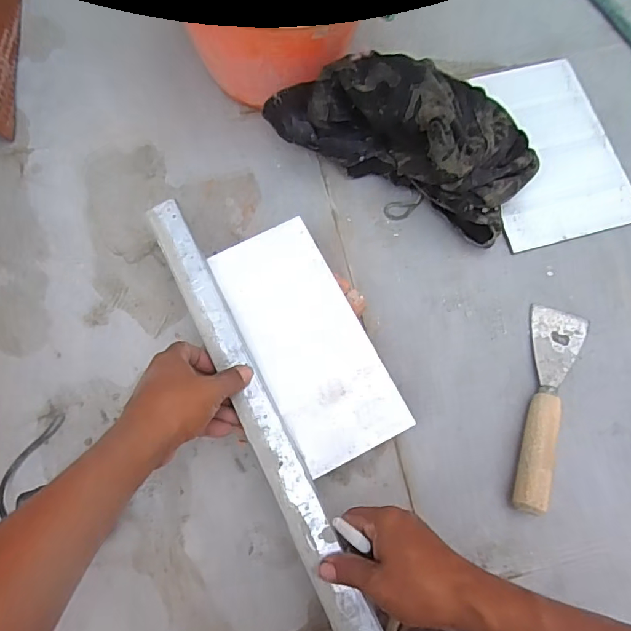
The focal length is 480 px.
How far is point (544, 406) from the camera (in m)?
0.492
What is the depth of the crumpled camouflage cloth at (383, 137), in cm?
54.3
